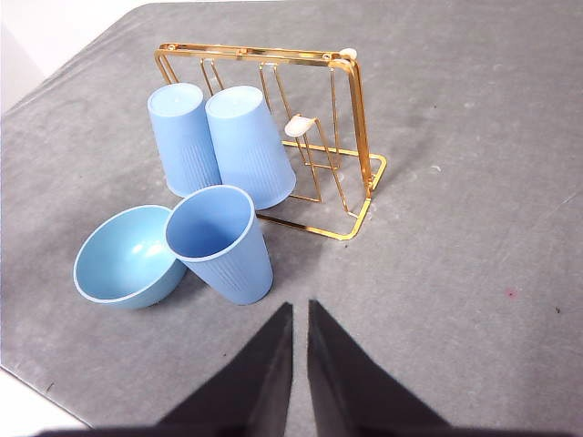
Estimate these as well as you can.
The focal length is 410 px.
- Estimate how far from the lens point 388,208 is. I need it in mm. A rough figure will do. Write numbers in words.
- Four hundred fifty-three millimetres
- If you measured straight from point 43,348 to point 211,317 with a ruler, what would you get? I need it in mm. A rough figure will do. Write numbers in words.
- One hundred ninety millimetres
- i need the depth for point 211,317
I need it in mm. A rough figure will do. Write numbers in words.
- Four hundred eighteen millimetres
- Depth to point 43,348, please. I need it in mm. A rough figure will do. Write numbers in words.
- Four hundred forty millimetres
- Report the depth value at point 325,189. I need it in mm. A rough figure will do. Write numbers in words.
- Four hundred ninety-one millimetres
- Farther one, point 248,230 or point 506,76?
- Point 506,76
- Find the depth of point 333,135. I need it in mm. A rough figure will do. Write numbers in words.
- Five hundred forty-nine millimetres
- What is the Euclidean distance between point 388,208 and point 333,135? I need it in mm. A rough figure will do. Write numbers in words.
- One hundred forty-eight millimetres
